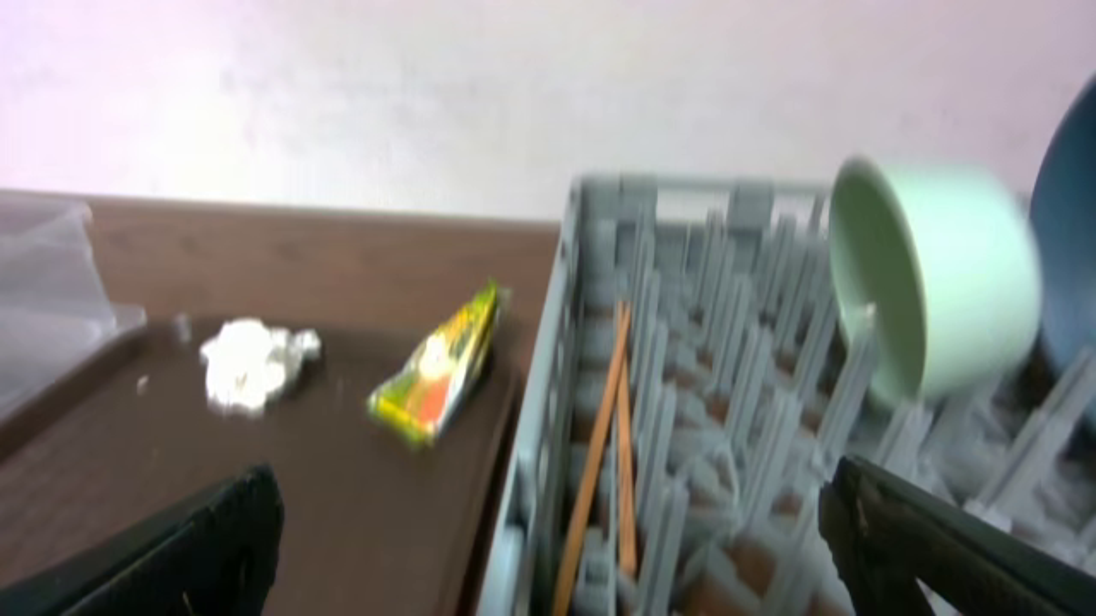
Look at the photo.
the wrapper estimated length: 9.7 cm
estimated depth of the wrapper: 34.8 cm
